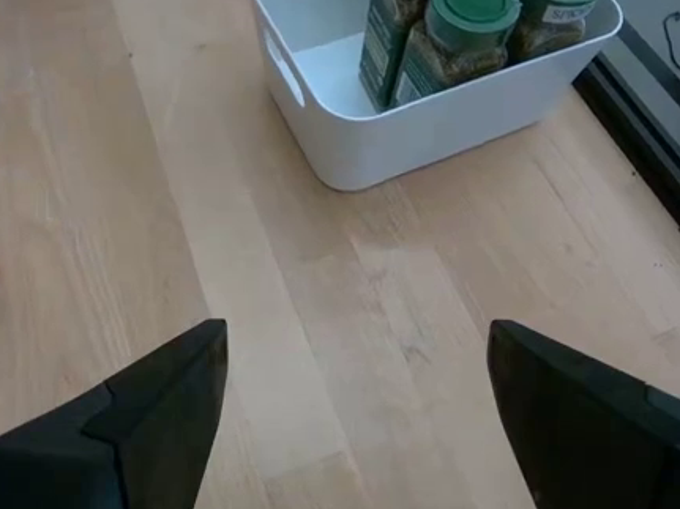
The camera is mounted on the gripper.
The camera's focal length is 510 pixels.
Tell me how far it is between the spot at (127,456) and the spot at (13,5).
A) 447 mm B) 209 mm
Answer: A
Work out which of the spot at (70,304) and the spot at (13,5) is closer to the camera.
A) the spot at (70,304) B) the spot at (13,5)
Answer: A
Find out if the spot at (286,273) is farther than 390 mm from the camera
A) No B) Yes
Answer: A
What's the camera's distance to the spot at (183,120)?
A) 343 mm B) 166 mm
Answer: A
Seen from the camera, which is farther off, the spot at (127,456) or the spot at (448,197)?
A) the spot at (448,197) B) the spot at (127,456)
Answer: A
